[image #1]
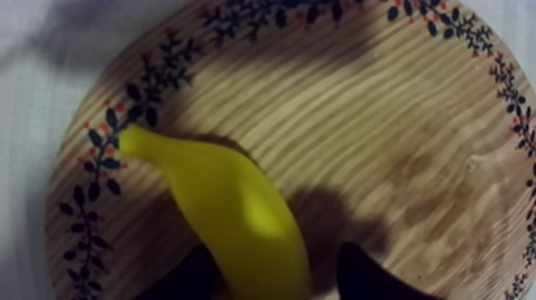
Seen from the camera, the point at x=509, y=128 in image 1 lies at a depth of 14 centimetres.
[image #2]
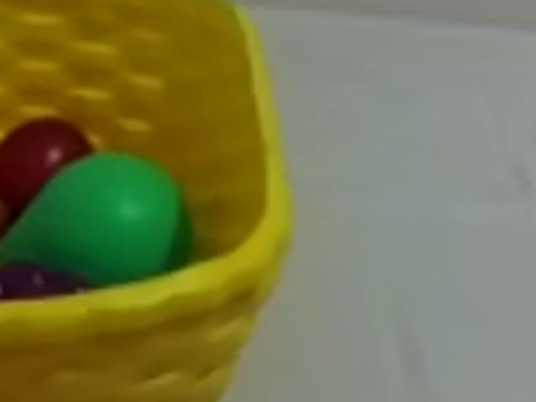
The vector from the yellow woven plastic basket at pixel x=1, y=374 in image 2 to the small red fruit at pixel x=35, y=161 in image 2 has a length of 17 centimetres.
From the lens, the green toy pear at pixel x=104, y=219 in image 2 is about 37 centimetres away.
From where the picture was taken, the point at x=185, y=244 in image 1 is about 13 centimetres away.
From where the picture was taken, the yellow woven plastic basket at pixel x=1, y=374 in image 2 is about 27 centimetres away.
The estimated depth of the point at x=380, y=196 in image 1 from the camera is 14 centimetres.
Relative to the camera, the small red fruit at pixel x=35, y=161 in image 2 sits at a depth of 43 centimetres.
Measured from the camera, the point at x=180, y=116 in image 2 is 44 centimetres away.
